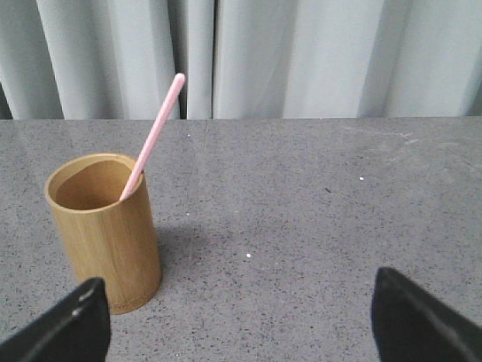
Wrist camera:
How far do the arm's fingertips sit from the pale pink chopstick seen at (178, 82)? roughly 24.6 cm
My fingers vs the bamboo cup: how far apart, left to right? left 10.8 cm
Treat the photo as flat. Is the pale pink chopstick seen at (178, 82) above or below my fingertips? above
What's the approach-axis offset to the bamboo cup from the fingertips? roughly 21.3 cm
